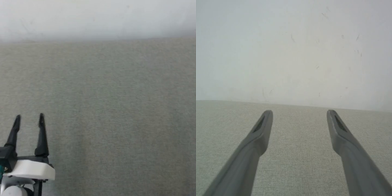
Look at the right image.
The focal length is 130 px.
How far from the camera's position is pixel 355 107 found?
66.6 centimetres

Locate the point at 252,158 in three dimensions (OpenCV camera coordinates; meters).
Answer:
(-0.022, 0.033, 0.071)

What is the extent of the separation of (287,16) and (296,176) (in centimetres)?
54.1

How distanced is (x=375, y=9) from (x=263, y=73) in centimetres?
52.6

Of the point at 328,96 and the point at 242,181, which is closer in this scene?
the point at 242,181

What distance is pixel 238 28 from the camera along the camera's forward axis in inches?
21.51

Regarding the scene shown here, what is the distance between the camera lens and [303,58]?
0.582 metres

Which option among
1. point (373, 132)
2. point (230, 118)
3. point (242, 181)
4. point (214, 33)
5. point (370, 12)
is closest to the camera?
point (242, 181)

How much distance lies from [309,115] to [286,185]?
230mm

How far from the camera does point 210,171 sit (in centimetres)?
22.8

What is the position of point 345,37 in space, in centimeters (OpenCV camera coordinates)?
(21.2, -25.1, 54.2)

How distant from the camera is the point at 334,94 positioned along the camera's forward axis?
64.0cm

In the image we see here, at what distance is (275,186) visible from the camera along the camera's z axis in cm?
20.8

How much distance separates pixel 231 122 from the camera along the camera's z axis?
36.1 cm

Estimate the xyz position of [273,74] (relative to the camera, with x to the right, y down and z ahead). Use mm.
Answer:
(-93, -106, 613)

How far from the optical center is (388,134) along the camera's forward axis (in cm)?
34.3

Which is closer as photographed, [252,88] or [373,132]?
[373,132]

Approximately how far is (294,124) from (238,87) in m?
0.402

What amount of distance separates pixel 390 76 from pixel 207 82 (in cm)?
85.7

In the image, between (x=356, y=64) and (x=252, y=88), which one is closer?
(x=356, y=64)

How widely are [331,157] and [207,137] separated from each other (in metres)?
0.277

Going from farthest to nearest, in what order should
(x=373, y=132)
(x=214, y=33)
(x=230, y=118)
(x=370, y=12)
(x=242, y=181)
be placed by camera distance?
1. (x=214, y=33)
2. (x=370, y=12)
3. (x=230, y=118)
4. (x=373, y=132)
5. (x=242, y=181)

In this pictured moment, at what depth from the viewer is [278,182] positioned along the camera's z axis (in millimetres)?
213
